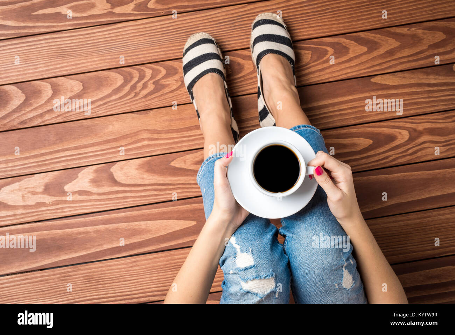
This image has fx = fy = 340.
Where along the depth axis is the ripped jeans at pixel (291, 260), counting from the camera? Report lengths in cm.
approximately 60.2 centimetres

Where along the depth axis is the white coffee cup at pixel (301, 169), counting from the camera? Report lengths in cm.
approximately 52.1 centimetres

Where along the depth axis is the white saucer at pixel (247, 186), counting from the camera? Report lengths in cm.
approximately 55.0 centimetres

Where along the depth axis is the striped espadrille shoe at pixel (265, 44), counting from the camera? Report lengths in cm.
approximately 78.5 centimetres

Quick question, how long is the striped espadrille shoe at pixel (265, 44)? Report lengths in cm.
approximately 26.7 centimetres

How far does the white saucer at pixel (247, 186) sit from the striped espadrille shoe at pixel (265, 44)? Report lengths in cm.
approximately 39.6 centimetres

